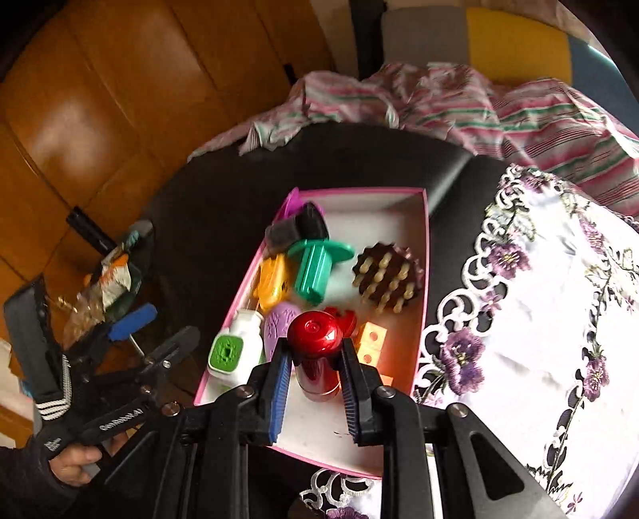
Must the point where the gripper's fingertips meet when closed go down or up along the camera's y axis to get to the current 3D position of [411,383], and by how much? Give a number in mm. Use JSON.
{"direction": "down", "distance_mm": 41}

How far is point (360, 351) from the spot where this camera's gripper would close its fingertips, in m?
0.077

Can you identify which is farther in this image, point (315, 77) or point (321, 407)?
point (315, 77)

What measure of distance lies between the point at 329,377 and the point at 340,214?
9.67 inches

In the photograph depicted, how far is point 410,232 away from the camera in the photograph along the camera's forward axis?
0.881 feet

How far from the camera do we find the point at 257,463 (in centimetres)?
18.7

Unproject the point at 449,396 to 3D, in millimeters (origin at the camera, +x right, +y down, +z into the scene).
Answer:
(115, 100, 169)

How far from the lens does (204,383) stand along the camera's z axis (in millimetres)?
215

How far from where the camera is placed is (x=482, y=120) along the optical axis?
0.379m

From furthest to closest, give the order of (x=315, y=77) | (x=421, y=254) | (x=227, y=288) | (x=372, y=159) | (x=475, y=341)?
(x=315, y=77), (x=372, y=159), (x=227, y=288), (x=421, y=254), (x=475, y=341)

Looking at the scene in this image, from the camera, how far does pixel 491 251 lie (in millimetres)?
225

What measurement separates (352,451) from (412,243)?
0.220 meters

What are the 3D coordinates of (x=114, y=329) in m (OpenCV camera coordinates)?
(-0.192, 0.048, 0.175)

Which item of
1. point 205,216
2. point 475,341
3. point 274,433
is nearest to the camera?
point 274,433

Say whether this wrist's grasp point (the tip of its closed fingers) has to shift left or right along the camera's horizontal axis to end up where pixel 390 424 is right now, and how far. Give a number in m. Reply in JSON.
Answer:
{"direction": "right", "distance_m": 0.023}

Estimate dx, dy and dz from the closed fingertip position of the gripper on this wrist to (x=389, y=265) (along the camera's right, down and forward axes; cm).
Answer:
(6.2, -4.8, 6.9)

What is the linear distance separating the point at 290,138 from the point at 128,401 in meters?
0.605

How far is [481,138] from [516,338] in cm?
46.7

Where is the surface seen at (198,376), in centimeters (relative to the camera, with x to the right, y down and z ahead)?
(-14.2, 12.0, 26.3)

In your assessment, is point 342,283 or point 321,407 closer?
point 321,407

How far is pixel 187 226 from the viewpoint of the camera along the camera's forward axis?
472 mm

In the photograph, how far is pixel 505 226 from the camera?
0.234 metres

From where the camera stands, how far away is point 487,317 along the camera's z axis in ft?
0.633

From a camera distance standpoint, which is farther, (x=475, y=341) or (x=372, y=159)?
(x=372, y=159)

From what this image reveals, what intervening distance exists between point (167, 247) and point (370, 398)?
518 millimetres

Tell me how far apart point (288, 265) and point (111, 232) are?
90.9 cm

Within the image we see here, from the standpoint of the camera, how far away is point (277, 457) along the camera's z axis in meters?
0.186
